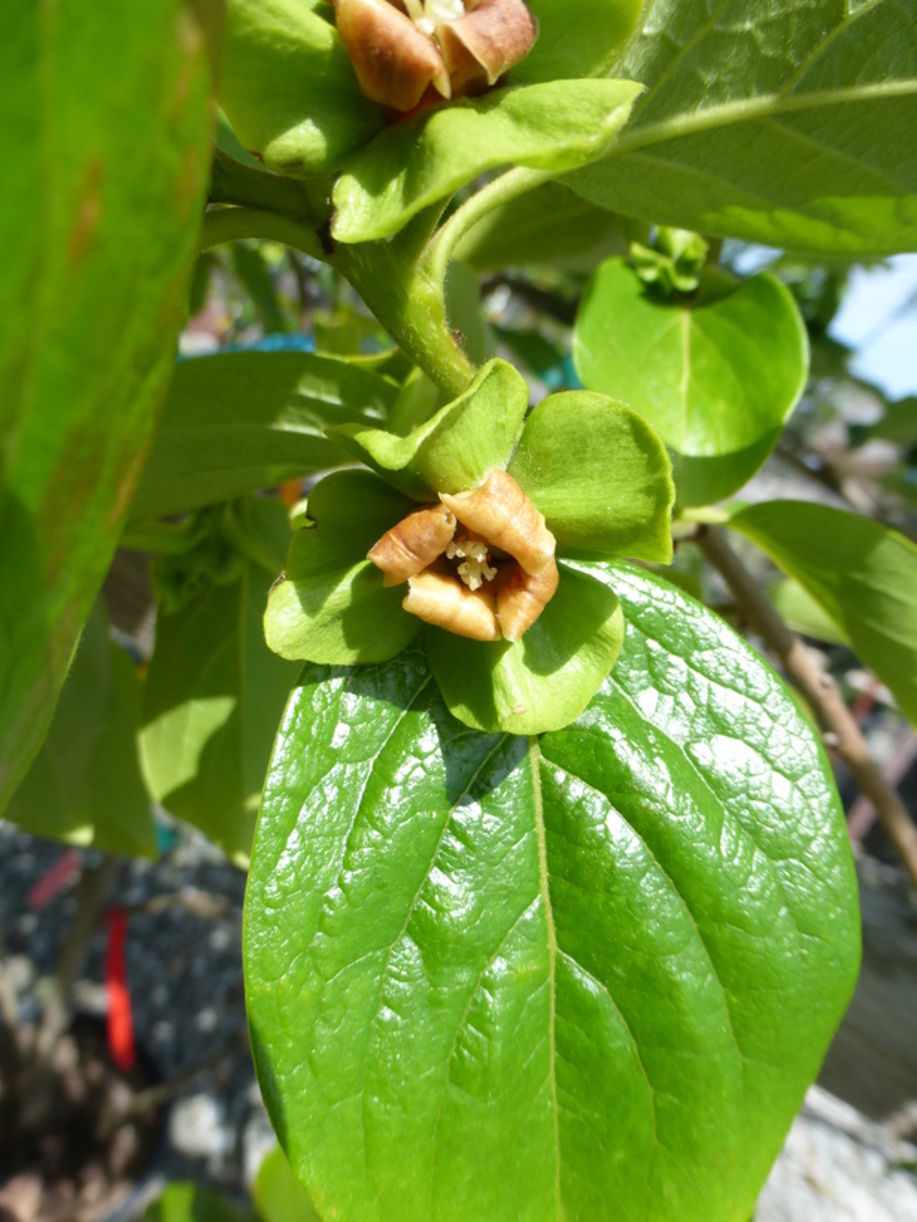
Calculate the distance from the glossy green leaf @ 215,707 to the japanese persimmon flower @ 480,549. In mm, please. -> 103 mm
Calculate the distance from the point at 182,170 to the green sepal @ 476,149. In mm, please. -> 38 mm
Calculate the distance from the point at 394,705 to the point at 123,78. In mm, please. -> 80 mm
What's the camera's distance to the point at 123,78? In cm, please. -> 9.0 cm
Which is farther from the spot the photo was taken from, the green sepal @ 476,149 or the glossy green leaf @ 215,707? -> The glossy green leaf
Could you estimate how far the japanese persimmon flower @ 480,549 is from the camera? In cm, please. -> 14.2 cm
